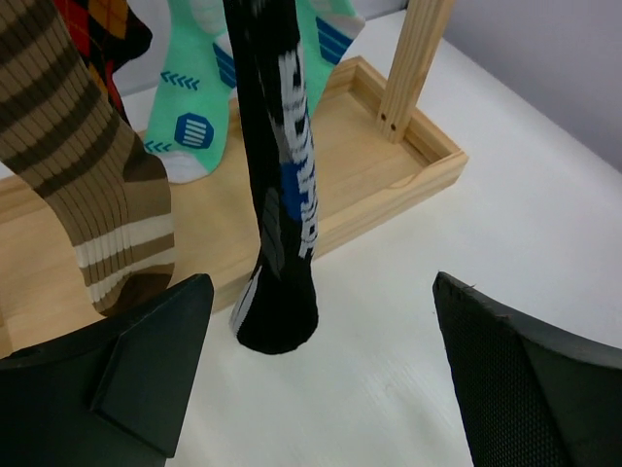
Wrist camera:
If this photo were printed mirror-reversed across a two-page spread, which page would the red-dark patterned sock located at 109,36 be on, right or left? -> right
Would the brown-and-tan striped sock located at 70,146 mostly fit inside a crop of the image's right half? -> no
